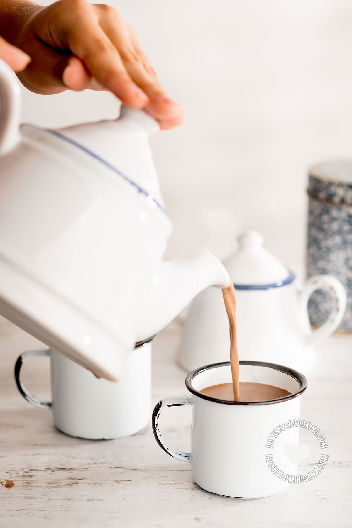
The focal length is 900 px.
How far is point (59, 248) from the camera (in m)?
0.474
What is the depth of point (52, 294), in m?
0.472
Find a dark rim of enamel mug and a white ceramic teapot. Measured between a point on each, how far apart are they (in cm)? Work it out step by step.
Dark rim of enamel mug: at (250, 363), depth ≈ 63.7 cm
White ceramic teapot: at (259, 314), depth ≈ 76.1 cm
Offset across the image ≈ 3.3 cm
Depth offset = 76.1 - 63.7 = 12.4 cm
Straight-line distance = √(offset across the image² + depth offset²) = √(3.3² + 12.4²) = 12.8 cm
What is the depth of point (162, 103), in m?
0.499
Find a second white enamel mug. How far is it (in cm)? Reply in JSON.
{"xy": [96, 395], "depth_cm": 65.7}
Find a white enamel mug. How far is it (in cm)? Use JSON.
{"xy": [237, 431], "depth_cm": 57.3}
